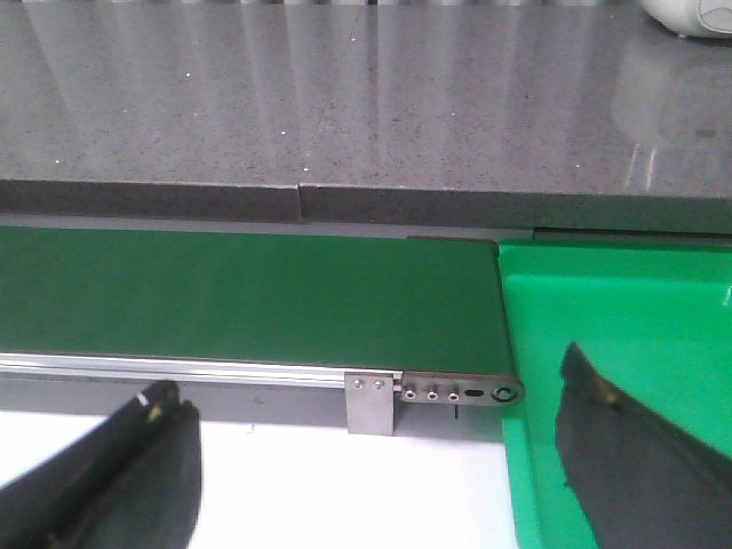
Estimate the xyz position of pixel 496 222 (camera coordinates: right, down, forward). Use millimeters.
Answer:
(125, -36, 526)

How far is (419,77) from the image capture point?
73.6 cm

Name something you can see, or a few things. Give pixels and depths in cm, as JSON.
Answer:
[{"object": "bright green tray", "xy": [618, 308], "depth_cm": 52.2}]

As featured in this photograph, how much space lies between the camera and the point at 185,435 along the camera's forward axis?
0.361ft

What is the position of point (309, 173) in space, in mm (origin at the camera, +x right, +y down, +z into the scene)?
(-51, -84, 540)

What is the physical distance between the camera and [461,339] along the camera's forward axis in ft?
1.314

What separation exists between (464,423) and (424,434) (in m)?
0.032

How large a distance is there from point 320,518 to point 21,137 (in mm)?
512

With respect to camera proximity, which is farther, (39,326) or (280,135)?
(280,135)

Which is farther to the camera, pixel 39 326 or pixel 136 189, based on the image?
pixel 136 189

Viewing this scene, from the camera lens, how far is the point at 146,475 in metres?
0.094

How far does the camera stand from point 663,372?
462 mm

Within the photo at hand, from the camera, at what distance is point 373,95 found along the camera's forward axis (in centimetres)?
68.9

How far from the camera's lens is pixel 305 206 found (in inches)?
21.02

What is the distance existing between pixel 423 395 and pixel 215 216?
0.281m

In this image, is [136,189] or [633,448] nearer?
[633,448]

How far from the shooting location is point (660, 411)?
43.3 cm

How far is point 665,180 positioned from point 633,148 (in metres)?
0.063
